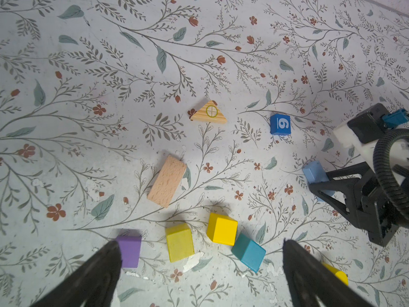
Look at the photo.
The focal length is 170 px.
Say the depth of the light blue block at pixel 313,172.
That's 29.4 cm.

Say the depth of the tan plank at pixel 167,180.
That's 23.0 cm.

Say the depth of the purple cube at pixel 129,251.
That's 20.6 cm.

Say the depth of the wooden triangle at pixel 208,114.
That's 25.7 cm.

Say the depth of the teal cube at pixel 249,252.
That's 23.1 cm.

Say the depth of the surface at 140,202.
That's 23.1 cm.

